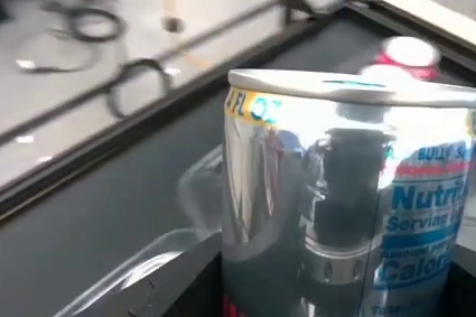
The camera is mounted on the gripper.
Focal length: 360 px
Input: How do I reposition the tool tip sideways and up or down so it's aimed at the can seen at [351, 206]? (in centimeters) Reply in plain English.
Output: You'd go 0.2 cm right and 2.9 cm up.
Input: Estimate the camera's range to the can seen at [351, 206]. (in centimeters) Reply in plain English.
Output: 6.7 cm.
